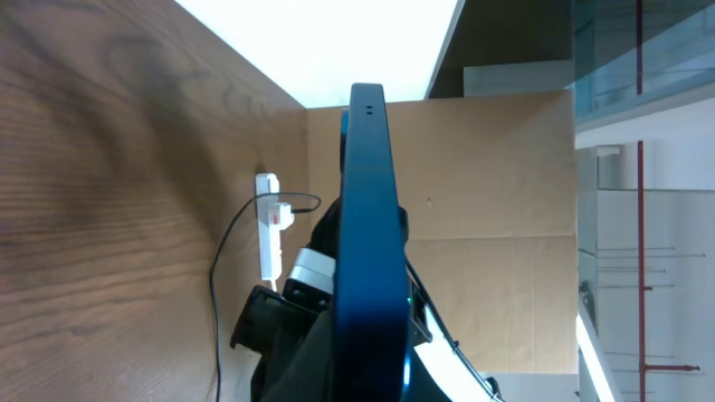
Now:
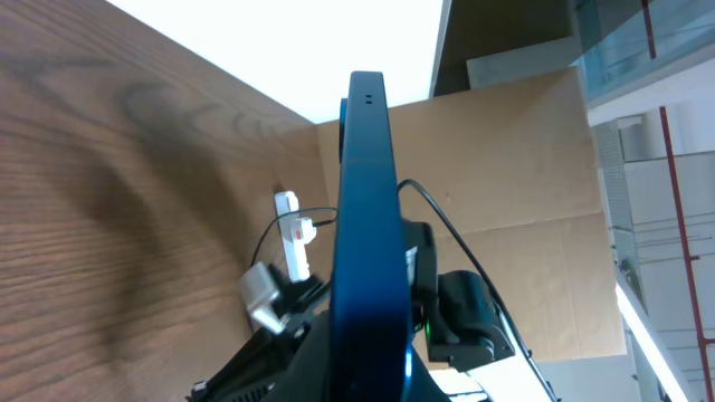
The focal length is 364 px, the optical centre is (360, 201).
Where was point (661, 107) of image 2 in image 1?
[640, 141]
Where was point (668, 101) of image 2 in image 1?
[647, 136]
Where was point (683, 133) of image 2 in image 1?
[655, 169]
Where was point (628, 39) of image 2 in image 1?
[618, 71]
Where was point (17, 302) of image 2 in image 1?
out of view
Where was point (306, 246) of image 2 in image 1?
[282, 232]
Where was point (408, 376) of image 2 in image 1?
on the gripper
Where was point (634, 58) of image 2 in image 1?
[621, 90]
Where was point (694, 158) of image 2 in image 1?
[662, 193]
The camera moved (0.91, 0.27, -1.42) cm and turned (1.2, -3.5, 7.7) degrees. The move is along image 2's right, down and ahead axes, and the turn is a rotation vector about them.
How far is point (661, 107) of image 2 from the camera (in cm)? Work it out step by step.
Same point in image 1: (640, 141)
Lens distortion: small
Without the rotation = (640, 141) rotated by (-1.2, 3.5, -7.7) degrees = (665, 106)
Parallax in x = 665 - 661 = 4 px, too small to triangulate
Depth by eye ≈ 280.9 cm
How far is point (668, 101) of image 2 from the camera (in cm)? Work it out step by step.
Same point in image 1: (647, 136)
Lens distortion: small
Without the rotation = (647, 136) rotated by (-1.2, 3.5, -7.7) degrees = (672, 100)
Parallax in x = 672 - 668 = 4 px, too small to triangulate
Depth by eye ≈ 266.5 cm
